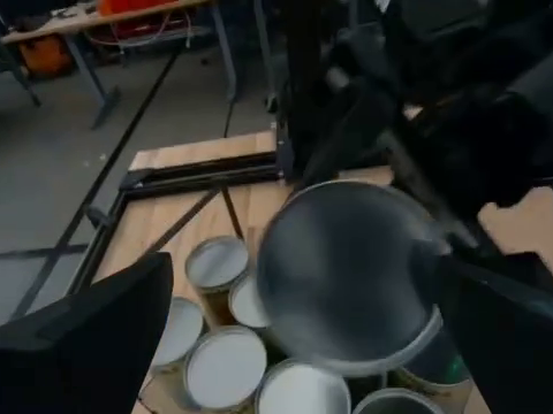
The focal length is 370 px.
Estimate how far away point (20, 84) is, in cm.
402.6
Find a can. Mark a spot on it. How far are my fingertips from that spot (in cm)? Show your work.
Where the fingertips would meet: pixel (312, 275), depth ≈ 11.0 cm
Can: pixel (227, 358), depth ≈ 29.3 cm
Forward = object depth - fingertip depth = 29.3 - 11.0 = 18.3 cm
Right of the fingertips ≈ -5.0 cm
Down from the fingertips ≈ 9.8 cm
Straight-line distance = √(forward² + right² + down²) = √(18.3² + (-5.0)² + 9.8²) = 21.4 cm
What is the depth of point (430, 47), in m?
0.250
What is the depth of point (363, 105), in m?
0.185
